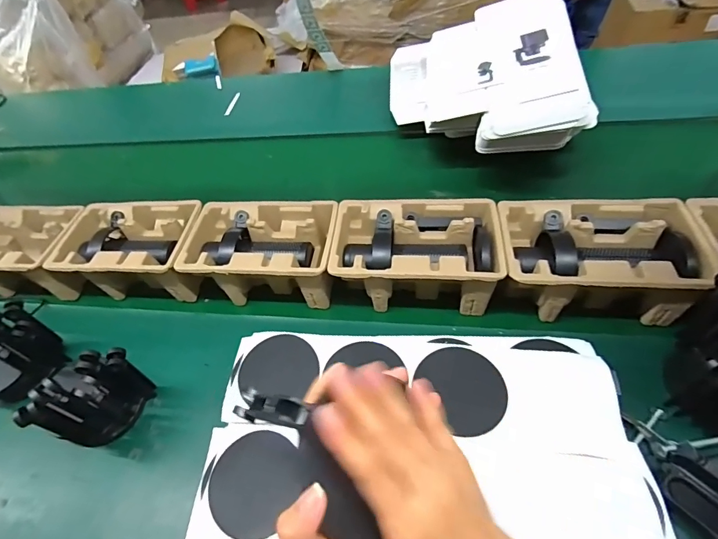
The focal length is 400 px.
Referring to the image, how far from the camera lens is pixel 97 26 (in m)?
2.02

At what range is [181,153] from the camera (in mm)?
987

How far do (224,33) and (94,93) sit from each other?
1.20 m

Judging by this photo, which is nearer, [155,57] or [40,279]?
[40,279]

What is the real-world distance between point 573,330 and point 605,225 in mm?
156

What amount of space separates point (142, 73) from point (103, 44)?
226 millimetres

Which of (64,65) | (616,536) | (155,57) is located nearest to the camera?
(616,536)

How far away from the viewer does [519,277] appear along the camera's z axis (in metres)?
0.50

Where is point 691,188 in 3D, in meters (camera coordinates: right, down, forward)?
(0.631, -0.157, 0.807)

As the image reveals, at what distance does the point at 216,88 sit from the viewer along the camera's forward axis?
115.8 centimetres

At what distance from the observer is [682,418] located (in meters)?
0.47

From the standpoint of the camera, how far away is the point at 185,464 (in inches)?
19.83

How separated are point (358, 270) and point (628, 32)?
2.16 meters

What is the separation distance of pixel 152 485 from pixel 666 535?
1.723ft

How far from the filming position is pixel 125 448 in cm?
50.8

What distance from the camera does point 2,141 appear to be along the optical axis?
1102mm

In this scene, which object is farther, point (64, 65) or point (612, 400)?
point (64, 65)

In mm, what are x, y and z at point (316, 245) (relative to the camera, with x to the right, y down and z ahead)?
(-68, -39, 625)

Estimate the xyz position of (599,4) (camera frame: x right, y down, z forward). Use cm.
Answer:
(72.7, -81.1, 124.8)

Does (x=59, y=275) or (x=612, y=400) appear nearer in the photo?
(x=612, y=400)

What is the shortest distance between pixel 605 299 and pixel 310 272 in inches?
15.61

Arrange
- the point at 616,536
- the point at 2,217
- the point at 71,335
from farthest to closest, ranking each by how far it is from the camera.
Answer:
the point at 2,217
the point at 71,335
the point at 616,536

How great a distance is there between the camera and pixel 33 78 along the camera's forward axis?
4.176ft
